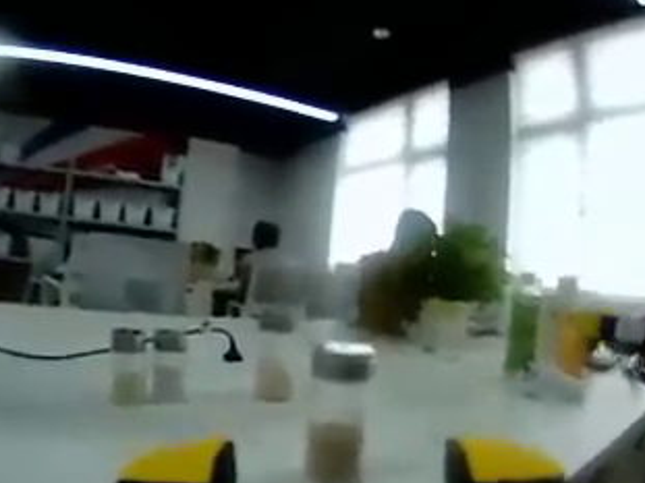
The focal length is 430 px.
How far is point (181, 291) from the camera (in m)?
1.637
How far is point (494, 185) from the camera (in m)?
3.051
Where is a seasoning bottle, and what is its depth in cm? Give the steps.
Position in the image: (343, 365)
Edge pixels: (310, 412), (366, 416)
Size in pixels = √((366 - 310)² + (416 - 412)²) = 56 px
Physical size ≈ 4.8 cm
Depth = focal length · physical size / size in pixels = 430 · 4.8 / 56 = 36.9 cm
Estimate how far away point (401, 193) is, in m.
3.953
